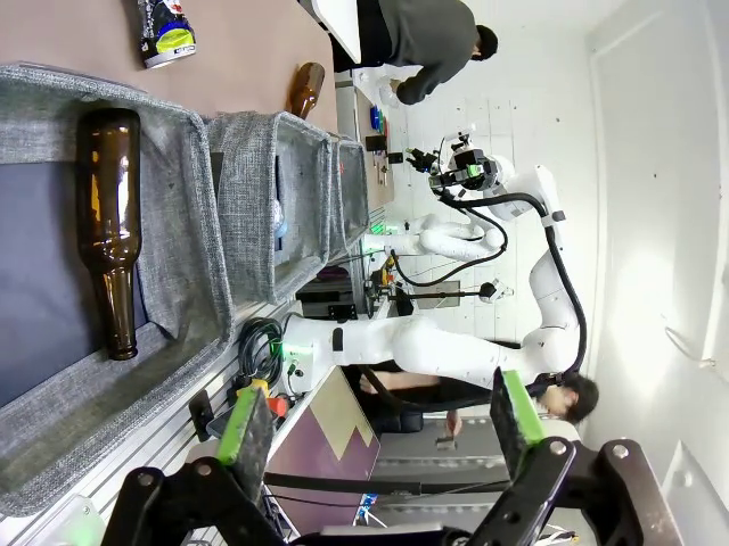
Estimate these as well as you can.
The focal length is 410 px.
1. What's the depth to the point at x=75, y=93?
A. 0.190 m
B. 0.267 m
A
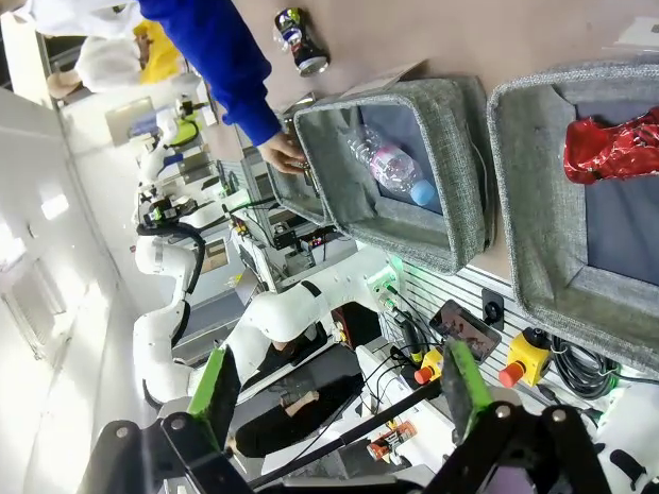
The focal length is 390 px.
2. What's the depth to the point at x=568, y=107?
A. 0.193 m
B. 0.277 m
B
